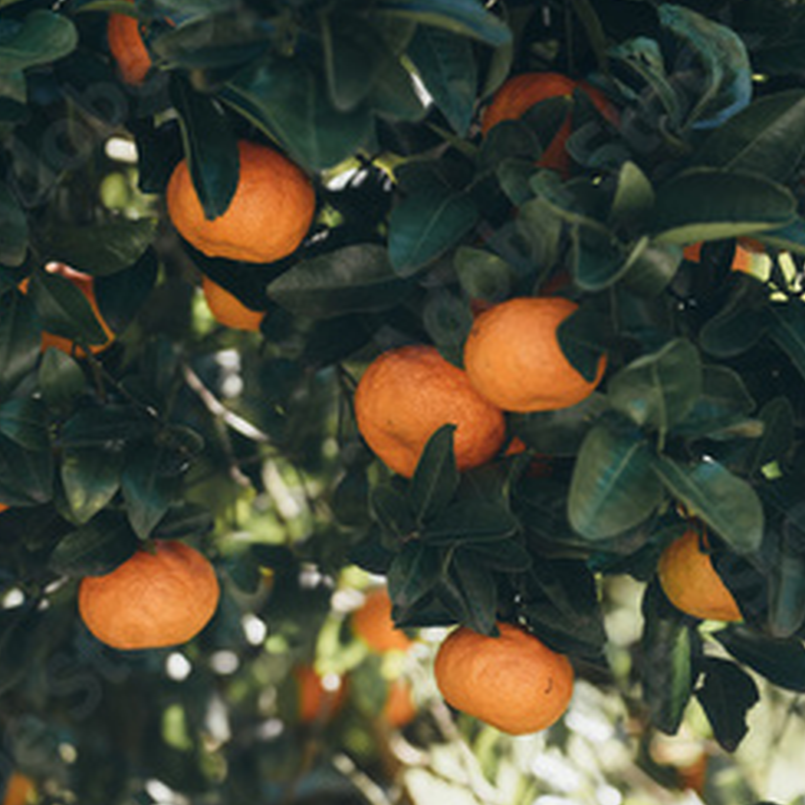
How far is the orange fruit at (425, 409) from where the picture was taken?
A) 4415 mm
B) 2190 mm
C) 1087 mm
C

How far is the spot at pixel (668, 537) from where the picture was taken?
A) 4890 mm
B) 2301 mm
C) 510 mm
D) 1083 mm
D

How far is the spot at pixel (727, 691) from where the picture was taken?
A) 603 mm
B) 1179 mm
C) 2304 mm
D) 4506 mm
B

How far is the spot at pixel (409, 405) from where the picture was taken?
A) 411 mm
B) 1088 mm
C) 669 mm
B

